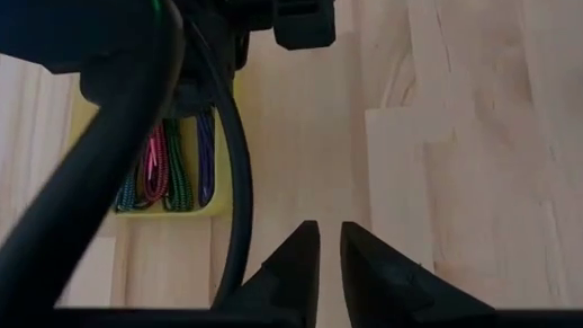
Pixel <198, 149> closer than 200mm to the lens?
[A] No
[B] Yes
[A] No

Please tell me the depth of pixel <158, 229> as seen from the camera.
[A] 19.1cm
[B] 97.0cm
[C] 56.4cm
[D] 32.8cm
[D] 32.8cm

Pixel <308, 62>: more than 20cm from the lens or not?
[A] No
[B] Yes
[B] Yes

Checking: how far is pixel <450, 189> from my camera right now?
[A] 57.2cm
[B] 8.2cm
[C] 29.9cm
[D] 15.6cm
[C] 29.9cm

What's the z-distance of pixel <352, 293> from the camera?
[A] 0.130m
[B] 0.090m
[B] 0.090m

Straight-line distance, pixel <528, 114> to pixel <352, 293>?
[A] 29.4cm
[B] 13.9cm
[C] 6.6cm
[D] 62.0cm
[A] 29.4cm

